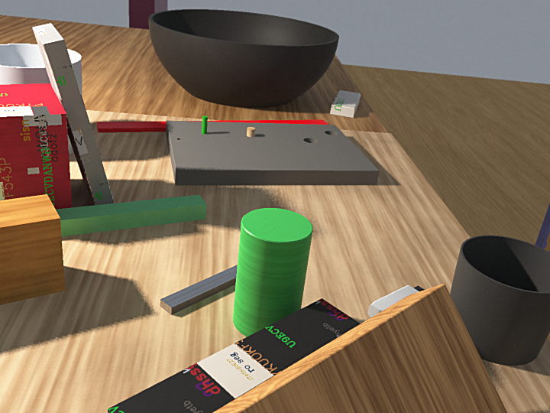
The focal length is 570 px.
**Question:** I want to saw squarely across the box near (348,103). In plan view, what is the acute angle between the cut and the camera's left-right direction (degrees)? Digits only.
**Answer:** 10

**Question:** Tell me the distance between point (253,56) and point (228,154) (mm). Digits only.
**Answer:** 175

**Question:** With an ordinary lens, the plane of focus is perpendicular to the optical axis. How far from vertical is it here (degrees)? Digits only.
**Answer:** 26

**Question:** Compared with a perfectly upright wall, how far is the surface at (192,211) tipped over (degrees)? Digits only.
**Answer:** 0

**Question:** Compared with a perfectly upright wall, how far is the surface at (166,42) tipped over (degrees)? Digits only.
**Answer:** 9

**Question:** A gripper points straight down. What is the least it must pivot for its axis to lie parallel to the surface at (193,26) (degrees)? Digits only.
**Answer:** 13

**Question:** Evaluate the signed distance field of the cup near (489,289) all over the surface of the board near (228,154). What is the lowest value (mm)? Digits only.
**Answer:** 197

